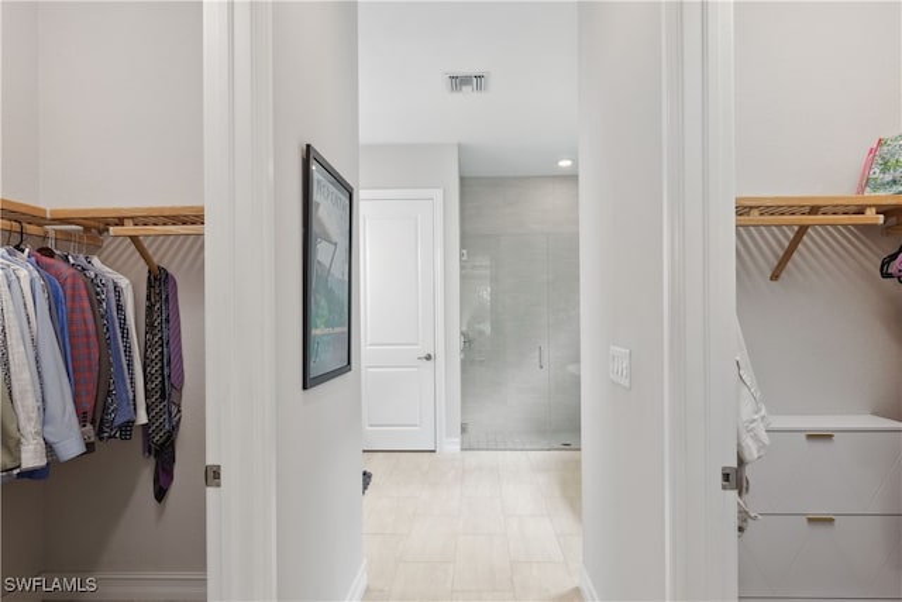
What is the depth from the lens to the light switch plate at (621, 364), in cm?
180.6
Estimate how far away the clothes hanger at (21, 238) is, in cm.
208.4
